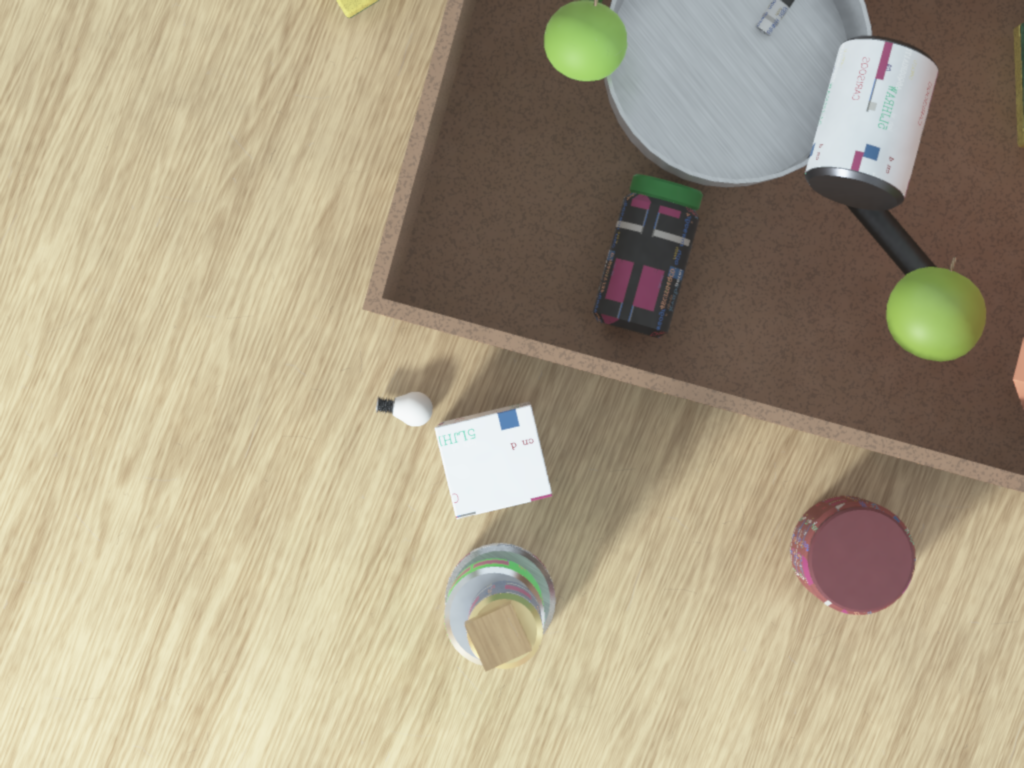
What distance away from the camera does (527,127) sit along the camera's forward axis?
257.8 centimetres

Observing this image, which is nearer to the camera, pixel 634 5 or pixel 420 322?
pixel 420 322

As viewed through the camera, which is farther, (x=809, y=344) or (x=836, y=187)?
(x=809, y=344)

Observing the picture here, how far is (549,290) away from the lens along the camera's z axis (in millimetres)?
2579

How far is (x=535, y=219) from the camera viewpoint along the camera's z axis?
2.579 m

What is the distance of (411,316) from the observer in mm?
2362

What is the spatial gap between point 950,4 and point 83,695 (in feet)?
2.830

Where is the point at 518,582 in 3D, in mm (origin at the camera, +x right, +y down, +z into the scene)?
(5, 146, 2439)

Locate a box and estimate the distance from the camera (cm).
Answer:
(493, 460), 239.5 cm

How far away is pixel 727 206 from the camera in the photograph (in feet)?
8.461

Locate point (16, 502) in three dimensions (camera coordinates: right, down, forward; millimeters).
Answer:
(-386, 92, 2584)

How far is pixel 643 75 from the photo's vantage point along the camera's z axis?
2574 millimetres

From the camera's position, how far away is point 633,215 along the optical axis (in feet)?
8.288

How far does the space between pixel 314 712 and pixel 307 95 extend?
48.1cm

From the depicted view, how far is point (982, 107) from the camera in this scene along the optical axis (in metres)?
2.578

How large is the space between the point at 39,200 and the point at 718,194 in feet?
1.733

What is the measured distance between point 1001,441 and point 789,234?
0.756ft

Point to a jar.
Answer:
(648,256)

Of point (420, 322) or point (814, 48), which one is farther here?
point (814, 48)
